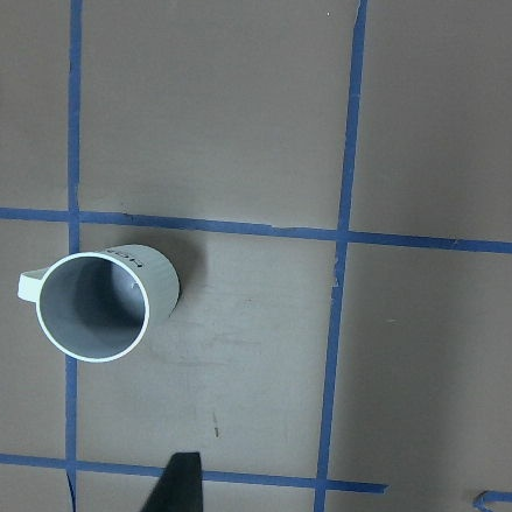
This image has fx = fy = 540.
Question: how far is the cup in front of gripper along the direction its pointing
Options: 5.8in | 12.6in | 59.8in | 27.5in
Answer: 12.6in

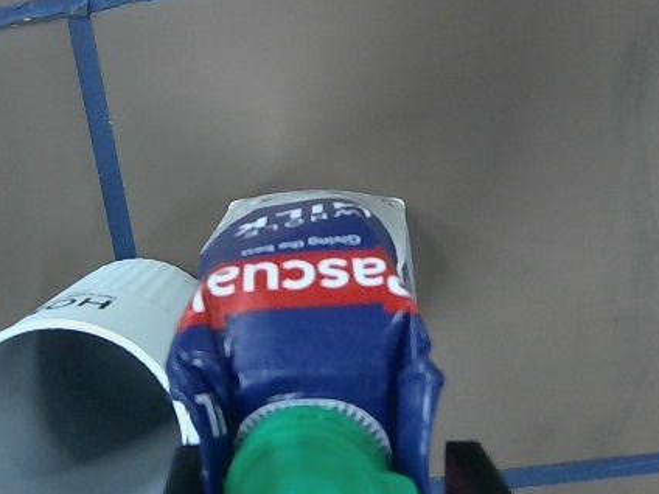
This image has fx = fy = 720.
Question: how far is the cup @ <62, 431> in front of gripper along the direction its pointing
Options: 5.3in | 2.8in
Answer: 5.3in

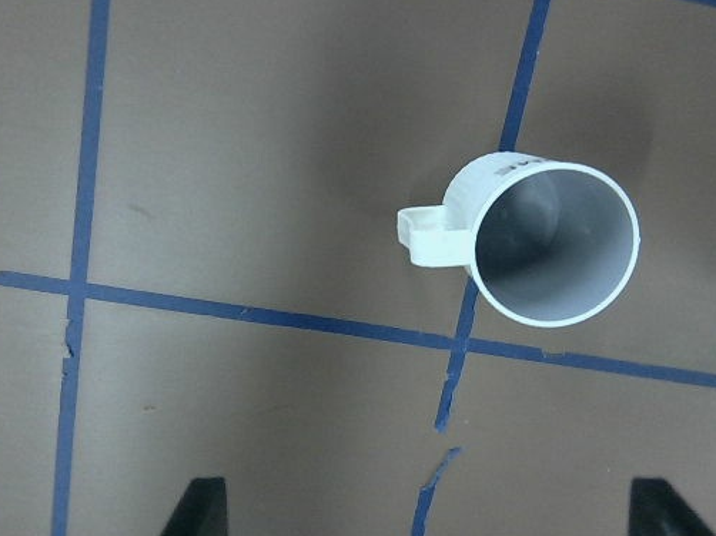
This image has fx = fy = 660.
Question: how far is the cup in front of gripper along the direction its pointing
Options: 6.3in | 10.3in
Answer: 10.3in

